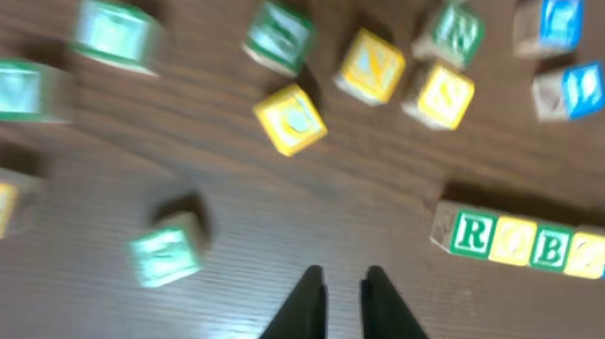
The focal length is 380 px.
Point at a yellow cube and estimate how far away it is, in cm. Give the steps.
Location: (285, 112)
Edges: (275, 94), (305, 146)
Apparent size = √((305 − 275)² + (146 − 94)²) = 60 px
True size ≈ 3.5 cm
Distance = focal length × true size ÷ apparent size = 380 × 3.5 ÷ 60 = 22.2 cm
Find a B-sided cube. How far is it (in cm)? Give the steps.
Location: (20, 90)
Edges: (19, 121), (21, 61)
Apparent size = √((21 − 19)² + (121 − 61)²) = 60 px
True size ≈ 3.1 cm
Distance = focal length × true size ÷ apparent size = 380 × 3.1 ÷ 60 = 19.6 cm
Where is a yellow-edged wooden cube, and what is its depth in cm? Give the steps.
Location: (439, 97)
Edges: (416, 83), (464, 112)
Apparent size = √((464 − 416)² + (112 − 83)²) = 56 px
True size ≈ 3.5 cm
Distance = focal length × true size ÷ apparent size = 380 × 3.5 ÷ 56 = 23.8 cm
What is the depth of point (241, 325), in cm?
25.2
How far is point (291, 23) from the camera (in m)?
0.215
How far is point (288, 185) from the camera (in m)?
0.251
